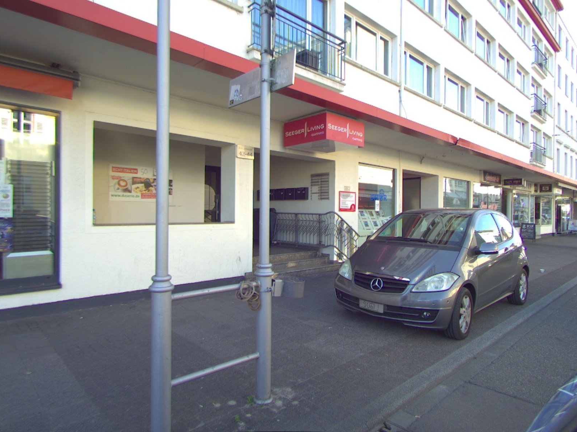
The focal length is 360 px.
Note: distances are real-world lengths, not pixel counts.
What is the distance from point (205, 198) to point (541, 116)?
22.9 metres

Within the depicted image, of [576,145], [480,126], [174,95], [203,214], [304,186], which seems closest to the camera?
[174,95]

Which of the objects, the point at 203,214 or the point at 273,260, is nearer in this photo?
the point at 273,260

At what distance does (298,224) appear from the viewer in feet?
32.1

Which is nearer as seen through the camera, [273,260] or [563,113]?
[273,260]

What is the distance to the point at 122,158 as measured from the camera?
7429mm

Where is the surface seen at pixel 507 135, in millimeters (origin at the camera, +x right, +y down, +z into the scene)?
(10984, -3916, 18156)

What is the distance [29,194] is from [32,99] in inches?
48.8

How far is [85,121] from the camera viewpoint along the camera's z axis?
5120 millimetres

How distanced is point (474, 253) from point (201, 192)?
614 centimetres

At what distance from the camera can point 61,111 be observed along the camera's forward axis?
4.96 metres

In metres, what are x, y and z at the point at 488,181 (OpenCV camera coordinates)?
(9.05, -1.52, 16.37)

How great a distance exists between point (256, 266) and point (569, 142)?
31.1m

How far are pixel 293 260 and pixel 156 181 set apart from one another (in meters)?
3.55

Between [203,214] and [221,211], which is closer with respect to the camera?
[221,211]

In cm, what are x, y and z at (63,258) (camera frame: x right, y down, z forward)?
(-313, 57, 494)

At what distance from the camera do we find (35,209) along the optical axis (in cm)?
490

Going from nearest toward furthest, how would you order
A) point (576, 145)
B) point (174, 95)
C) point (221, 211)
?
point (174, 95), point (221, 211), point (576, 145)

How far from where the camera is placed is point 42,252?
16.1 feet

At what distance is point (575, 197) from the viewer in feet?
98.9

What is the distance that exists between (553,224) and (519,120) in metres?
9.17

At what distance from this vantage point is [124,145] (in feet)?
24.5

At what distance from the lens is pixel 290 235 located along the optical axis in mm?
10177
